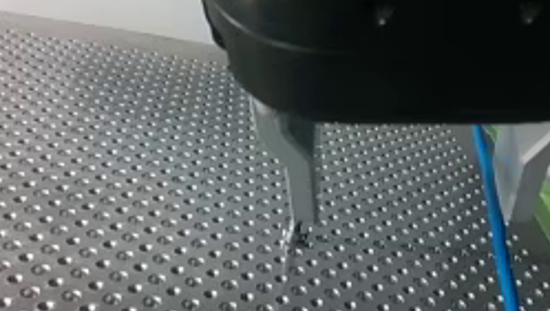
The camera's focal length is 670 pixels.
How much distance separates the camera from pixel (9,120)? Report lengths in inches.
Roughly 21.2 inches.
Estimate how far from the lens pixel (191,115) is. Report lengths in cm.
The depth is 59.9 centimeters.
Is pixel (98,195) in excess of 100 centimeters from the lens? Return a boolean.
false
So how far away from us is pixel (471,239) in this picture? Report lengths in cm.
It's about 47.4 centimeters away.
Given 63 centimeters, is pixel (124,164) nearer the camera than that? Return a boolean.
true
